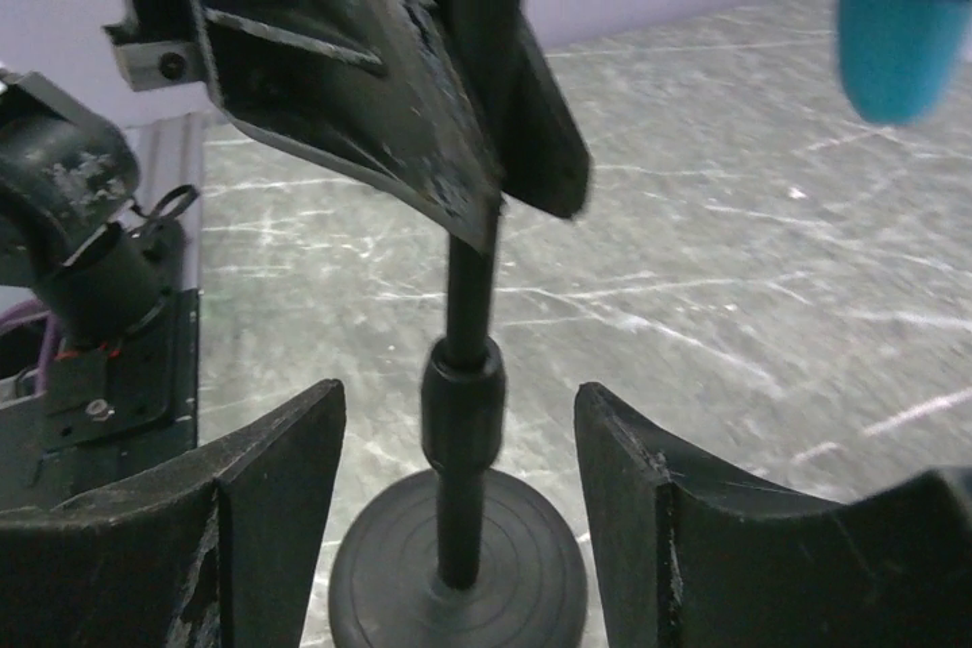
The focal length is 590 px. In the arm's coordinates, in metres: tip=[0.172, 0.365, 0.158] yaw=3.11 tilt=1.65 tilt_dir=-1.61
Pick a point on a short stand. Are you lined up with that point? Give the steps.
Short stand: at (458, 567)
Spot straight below the gripper: (460, 394)
Error right in the picture ≈ -0.014 m
Error up in the picture ≈ 0.001 m
Picture right, in the arm's axes = (cos(yaw), sin(yaw)) = (cos(3.11), sin(3.11)) = (-1.000, 0.032)
Picture up, in the arm's axes = (-sin(yaw), cos(yaw)) = (-0.032, -1.000)
Move = error right × picture right + error up × picture up = -0.014 × (-1.000, 0.032) + 0.001 × (-0.032, -1.000) = (0.014, -0.001) m
New position = tip + move = (0.172, 0.365) + (0.014, -0.001) = (0.186, 0.364) m
Length of the move = √(0.014² + (-0.001)²) = 0.014 m
Lined up (within 0.02 m)? 0.014 < 0.02, so yes
